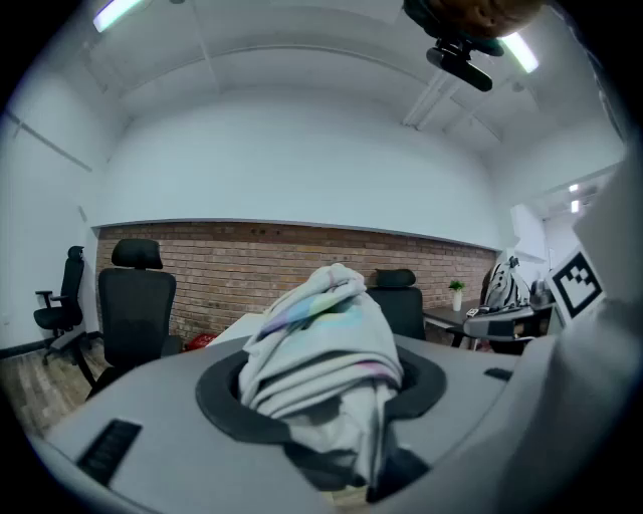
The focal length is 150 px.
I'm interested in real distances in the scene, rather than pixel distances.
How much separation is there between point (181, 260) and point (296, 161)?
1258 mm

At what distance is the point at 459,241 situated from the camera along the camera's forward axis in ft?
4.209

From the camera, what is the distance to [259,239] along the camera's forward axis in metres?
1.122

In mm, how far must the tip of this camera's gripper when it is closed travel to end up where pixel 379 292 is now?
1085

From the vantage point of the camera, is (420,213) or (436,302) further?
(436,302)

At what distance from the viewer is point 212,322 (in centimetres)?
100.4

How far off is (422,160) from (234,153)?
181.4 cm

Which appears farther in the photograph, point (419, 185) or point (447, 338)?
point (447, 338)

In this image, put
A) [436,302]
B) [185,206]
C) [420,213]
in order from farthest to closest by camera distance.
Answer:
[436,302]
[420,213]
[185,206]

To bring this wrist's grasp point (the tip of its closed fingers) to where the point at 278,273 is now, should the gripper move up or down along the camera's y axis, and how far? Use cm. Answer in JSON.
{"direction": "down", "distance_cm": 7.1}

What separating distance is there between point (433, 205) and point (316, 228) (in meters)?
1.164

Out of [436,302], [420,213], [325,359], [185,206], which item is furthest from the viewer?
[436,302]

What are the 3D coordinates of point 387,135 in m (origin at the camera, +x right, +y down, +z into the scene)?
(0.667, -1.250, 1.234)

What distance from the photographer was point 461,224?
4.288ft

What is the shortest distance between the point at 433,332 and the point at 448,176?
5.845ft

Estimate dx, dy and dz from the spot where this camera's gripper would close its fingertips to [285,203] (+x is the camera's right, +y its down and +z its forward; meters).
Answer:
(-0.264, -0.438, 0.924)

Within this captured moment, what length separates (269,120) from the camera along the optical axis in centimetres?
106.8

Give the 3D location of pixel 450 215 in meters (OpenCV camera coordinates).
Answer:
(1.348, -0.440, 1.284)

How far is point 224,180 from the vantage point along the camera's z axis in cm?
98.0

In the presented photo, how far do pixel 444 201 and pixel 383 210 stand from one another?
825mm

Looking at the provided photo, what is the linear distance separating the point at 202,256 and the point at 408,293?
1690 millimetres

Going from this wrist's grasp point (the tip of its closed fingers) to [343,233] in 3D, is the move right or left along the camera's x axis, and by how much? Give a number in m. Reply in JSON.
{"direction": "right", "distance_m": 0.165}

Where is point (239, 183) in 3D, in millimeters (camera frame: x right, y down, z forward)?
(-617, -557, 996)

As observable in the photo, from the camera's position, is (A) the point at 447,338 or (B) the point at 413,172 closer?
(B) the point at 413,172

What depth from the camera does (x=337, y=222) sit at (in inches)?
42.46

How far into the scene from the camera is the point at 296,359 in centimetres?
6.1

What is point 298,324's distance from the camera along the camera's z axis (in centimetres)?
7.6
